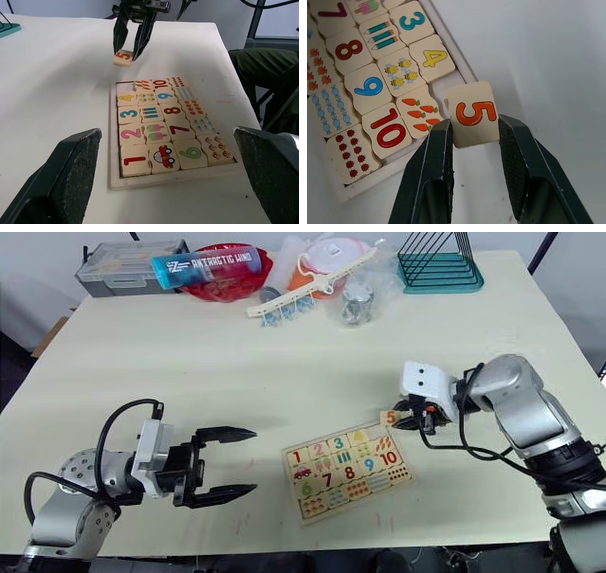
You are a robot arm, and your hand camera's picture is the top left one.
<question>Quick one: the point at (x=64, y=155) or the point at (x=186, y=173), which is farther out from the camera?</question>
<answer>The point at (x=186, y=173), by depth.</answer>
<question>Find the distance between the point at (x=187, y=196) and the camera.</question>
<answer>Around 16.5 cm.</answer>
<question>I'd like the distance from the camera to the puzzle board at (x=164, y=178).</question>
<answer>About 17.7 cm.</answer>
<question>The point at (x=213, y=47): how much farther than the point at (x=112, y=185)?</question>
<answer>Looks like 29.2 cm.</answer>
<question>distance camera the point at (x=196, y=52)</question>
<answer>The camera is 43.8 cm from the point at (x=196, y=52).</answer>
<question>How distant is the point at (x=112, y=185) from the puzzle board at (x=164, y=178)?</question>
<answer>Estimated: 4.6 cm.</answer>
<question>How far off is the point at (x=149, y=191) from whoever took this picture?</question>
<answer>The point at (x=149, y=191) sits about 16.8 cm away.</answer>
